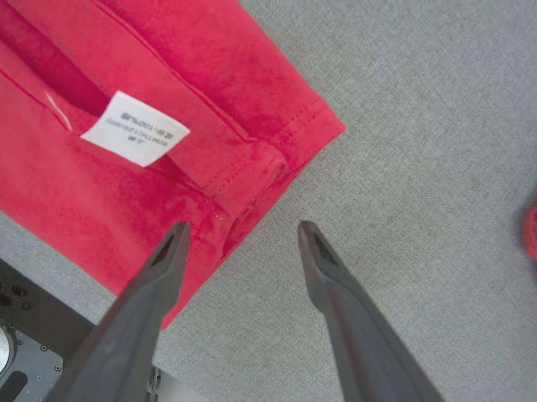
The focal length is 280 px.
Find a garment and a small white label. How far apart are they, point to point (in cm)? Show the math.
Garment: pixel (13, 68), depth ≈ 9.3 cm
Small white label: pixel (135, 132), depth ≈ 9.1 cm
Gap in the image plane ≈ 5.1 cm
Depth gap = 9.3 - 9.1 = 0.2 cm
Straight-line distance = √(gap in the image plane² + depth gap²) = √(5.1² + 0.2²) = 5.1 cm
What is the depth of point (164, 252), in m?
0.09
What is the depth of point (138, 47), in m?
0.10
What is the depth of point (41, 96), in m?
0.09
